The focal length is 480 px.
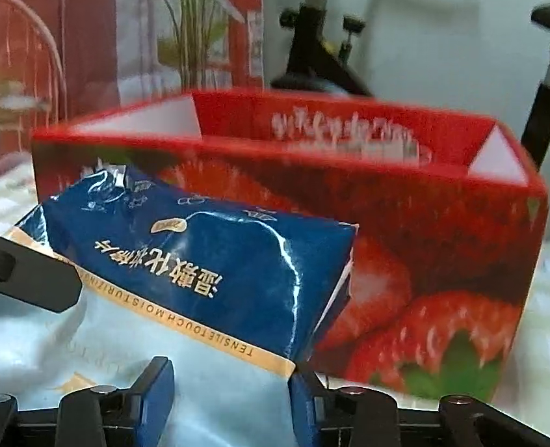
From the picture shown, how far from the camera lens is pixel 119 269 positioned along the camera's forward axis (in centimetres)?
16.0

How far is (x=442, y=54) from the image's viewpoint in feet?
3.96

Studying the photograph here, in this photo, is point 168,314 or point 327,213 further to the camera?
point 327,213

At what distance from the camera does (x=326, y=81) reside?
113.9 cm

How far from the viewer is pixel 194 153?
250 mm

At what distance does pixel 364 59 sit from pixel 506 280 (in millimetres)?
1252

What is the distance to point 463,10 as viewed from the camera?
113.9cm

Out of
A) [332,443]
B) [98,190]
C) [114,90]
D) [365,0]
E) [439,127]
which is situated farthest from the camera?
[365,0]

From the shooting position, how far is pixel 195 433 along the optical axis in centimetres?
12.3

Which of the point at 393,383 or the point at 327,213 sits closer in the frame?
the point at 327,213

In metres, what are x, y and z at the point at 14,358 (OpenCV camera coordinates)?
(-0.083, 0.043, 0.136)

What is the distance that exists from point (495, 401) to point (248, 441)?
0.19 m

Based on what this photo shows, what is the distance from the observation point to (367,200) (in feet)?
0.74

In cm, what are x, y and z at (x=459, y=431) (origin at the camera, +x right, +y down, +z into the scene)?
(3.3, 3.6, 7.5)

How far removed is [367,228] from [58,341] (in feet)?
0.49

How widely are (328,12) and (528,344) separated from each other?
1019 millimetres

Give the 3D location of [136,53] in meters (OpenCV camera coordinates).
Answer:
(-0.244, -0.312, 0.819)

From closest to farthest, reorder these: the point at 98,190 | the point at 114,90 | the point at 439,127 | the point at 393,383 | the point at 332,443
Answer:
the point at 332,443, the point at 98,190, the point at 393,383, the point at 439,127, the point at 114,90

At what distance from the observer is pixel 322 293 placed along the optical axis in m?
0.15

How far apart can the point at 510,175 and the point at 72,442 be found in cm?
27.7

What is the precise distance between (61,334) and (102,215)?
0.167ft

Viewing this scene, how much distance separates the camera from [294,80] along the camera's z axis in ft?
3.82

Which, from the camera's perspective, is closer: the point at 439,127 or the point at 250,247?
the point at 250,247
